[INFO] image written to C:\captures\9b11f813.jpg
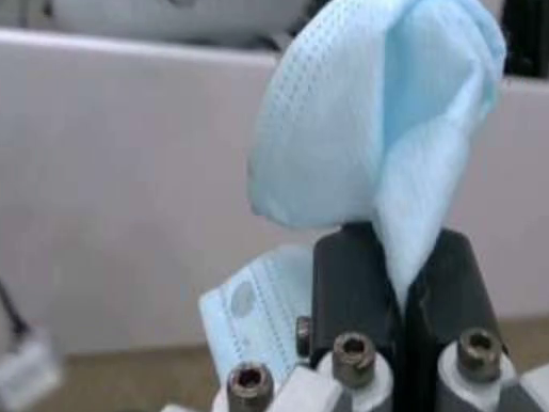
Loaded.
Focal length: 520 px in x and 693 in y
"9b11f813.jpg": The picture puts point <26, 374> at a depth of 0.486 meters.
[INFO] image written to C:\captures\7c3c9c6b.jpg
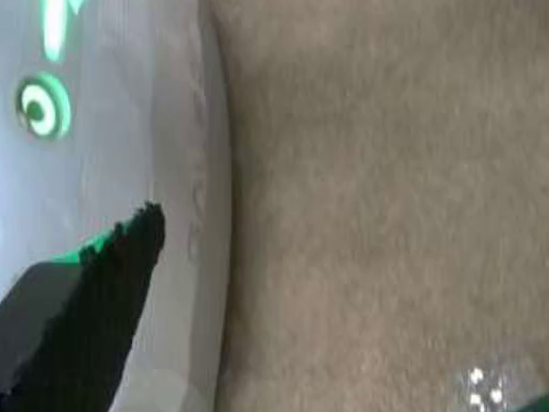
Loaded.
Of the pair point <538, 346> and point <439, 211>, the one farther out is point <439, 211>.
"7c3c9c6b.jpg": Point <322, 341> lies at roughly 0.388 meters from the camera.
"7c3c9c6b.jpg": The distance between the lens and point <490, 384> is 0.265 meters.
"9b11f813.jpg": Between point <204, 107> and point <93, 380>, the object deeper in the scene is point <93, 380>.
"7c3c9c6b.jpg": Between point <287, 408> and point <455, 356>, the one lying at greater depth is point <287, 408>.
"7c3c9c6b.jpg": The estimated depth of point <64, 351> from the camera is 0.088 meters.
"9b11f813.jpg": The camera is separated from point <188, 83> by 0.755 meters.
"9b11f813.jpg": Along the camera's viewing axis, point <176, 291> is 0.890 meters out.
